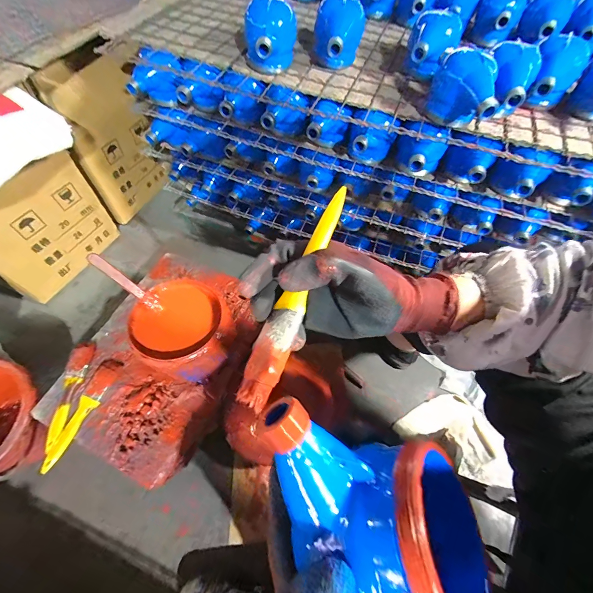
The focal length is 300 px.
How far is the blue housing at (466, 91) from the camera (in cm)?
44.3
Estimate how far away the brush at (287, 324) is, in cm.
21.7
